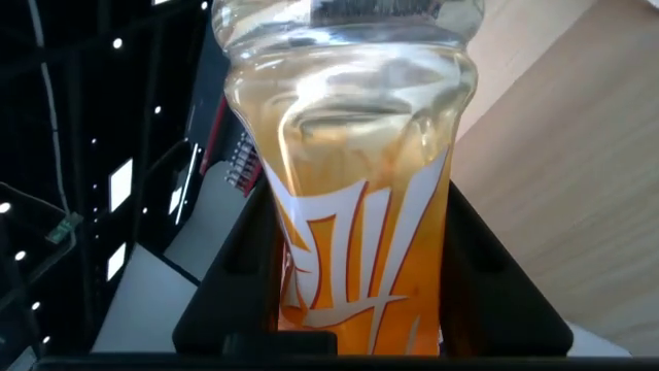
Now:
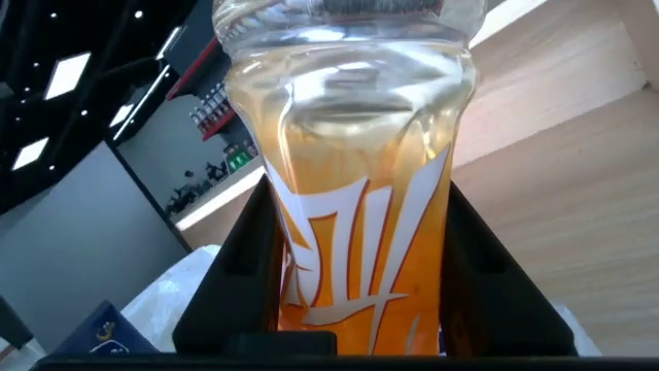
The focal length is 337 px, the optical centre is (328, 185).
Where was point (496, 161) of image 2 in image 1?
[486, 126]
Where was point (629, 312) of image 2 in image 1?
[644, 260]
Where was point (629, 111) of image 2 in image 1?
[598, 23]
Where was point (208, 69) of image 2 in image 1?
[226, 133]
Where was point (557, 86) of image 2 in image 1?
[510, 29]
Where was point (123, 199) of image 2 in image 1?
[170, 286]
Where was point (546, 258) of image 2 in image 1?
[550, 219]
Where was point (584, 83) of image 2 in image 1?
[537, 15]
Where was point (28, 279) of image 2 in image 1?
out of view
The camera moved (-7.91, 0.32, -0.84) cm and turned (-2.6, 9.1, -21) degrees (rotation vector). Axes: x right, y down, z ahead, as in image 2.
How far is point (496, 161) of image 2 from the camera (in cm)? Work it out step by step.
In image 1: (486, 126)
Lens distortion: small
Without the rotation = (486, 126) rotated by (2.6, -9.1, 21) degrees = (439, 163)
Parallax in x = 439 - 496 = -57 px
Pixels from centre = 439 - 328 = 111 px
Depth = (focal length × move right - pixels from centre × move ahead) / parallax = (337 × (-7.91) - 111 × (-0.84)) / (-57) = (-2665.67 - (-93.24)) / (-57) = -2572.43 / (-57) = 45.1 cm
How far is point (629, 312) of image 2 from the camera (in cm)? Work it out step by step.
In image 1: (644, 260)
Lens distortion: small
Without the rotation = (644, 260) rotated by (2.6, -9.1, 21) degrees = (516, 322)
Parallax in x = 516 - 629 = -113 px
Pixels from centre = 516 - 328 = 188 px
Depth = (focal length × move right - pixels from centre × move ahead) / parallax = (337 × (-7.91) - 188 × (-0.84)) / (-113) = (-2665.67 - (-157.92)) / (-113) = -2507.75 / (-113) = 22.2 cm
